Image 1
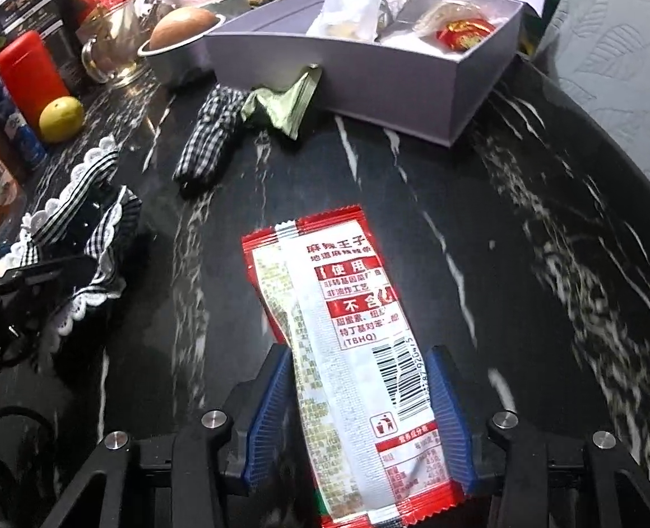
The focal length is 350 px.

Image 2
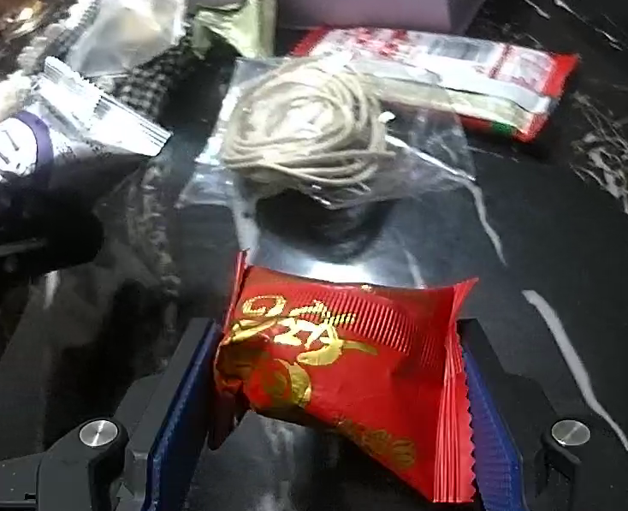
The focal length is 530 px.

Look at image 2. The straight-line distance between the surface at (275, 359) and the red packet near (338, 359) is 1.2 centimeters.
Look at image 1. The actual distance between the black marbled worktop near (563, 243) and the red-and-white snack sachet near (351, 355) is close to 12.2 centimeters.
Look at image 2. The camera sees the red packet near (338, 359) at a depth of 10.1 centimeters.
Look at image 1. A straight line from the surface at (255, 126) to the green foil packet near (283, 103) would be 3.2 centimeters long.
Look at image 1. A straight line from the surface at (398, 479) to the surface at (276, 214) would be 13.9 centimeters long.
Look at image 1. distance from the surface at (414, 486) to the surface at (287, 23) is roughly 38.8 centimeters
